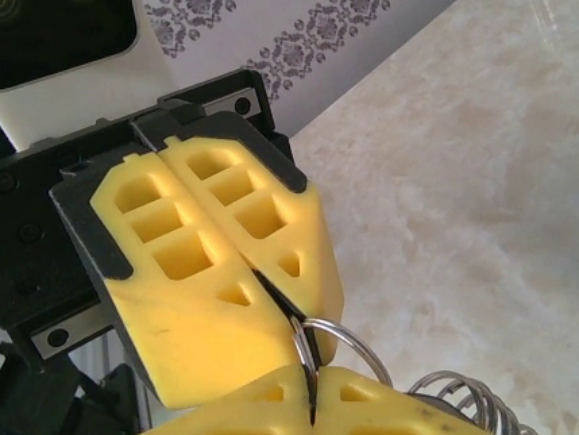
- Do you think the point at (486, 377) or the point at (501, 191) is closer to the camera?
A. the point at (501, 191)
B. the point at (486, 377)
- B. the point at (486, 377)
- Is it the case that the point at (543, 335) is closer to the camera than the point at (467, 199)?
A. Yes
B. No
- A. Yes
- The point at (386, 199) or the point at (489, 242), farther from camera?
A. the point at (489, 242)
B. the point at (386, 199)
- B. the point at (386, 199)
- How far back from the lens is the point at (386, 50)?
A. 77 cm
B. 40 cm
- A. 77 cm
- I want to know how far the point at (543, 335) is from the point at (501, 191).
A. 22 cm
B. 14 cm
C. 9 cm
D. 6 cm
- B. 14 cm
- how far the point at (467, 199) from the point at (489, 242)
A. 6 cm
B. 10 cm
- A. 6 cm
